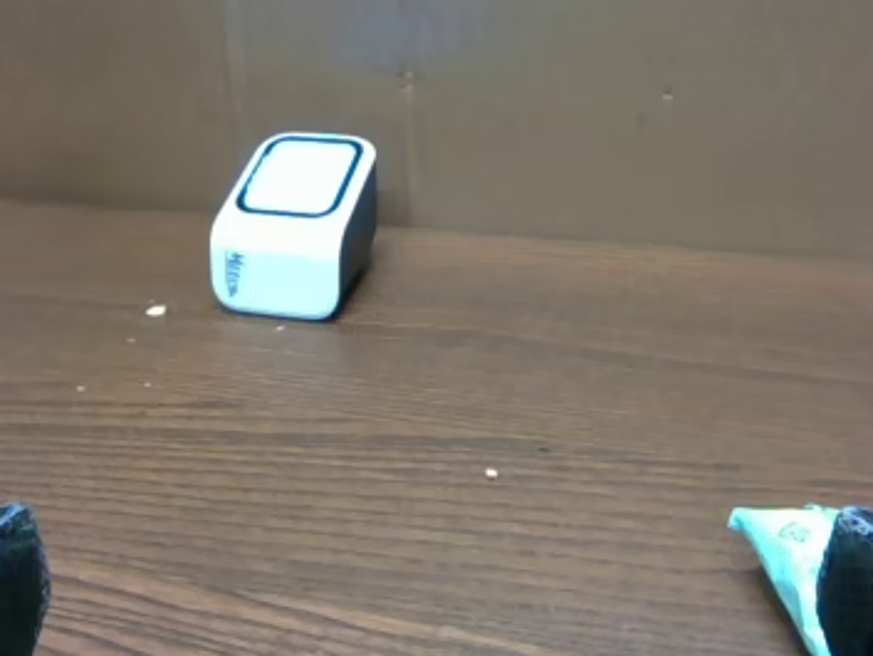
How far ahead along the tool axis is the small white box at x=295, y=221 from the TCP? 40.5 centimetres
Please say whether the small white box at x=295, y=221 lies to the right of the robot's hand. Answer yes or no. No
